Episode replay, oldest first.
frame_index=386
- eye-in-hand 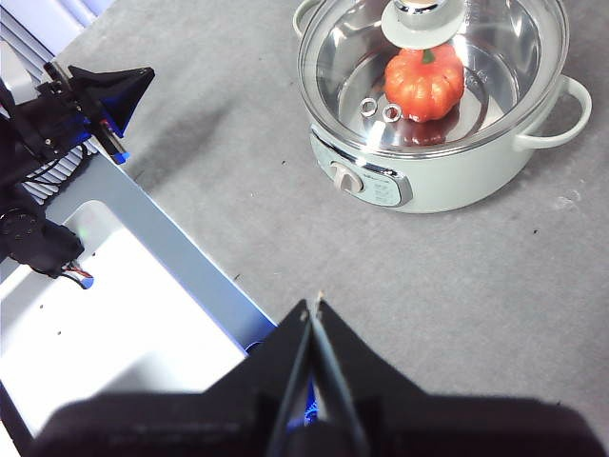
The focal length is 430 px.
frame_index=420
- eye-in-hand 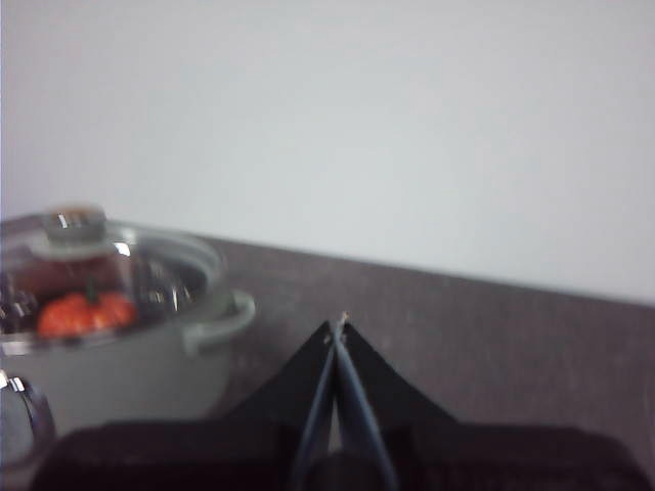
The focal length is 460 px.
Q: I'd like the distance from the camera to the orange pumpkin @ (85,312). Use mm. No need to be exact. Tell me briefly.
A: Maybe 389 mm.
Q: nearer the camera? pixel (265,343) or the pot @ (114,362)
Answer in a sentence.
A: The pot @ (114,362) is closer.
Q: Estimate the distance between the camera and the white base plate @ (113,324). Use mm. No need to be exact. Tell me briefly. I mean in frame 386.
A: Close to 520 mm.
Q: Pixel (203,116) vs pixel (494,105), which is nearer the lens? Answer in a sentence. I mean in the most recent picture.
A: The closer one is pixel (494,105).
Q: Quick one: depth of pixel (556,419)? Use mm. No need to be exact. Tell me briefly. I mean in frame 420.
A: 459 mm or so.
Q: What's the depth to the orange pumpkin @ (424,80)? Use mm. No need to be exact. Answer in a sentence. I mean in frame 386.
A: The orange pumpkin @ (424,80) sits about 413 mm away.
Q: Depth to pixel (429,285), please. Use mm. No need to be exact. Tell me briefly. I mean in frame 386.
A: 451 mm.
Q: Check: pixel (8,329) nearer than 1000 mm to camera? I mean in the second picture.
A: yes
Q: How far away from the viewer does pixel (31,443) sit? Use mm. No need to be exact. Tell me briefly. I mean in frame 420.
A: Around 297 mm.
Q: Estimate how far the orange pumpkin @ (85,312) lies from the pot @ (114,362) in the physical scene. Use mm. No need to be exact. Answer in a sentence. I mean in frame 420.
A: It comes to 99 mm.
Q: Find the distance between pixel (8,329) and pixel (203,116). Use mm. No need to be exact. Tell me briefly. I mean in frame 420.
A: approx 512 mm
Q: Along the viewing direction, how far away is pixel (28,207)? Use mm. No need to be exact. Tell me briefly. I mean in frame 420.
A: Roughly 1035 mm from the viewpoint.
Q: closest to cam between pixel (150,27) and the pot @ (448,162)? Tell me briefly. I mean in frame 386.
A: The pot @ (448,162), it seems.
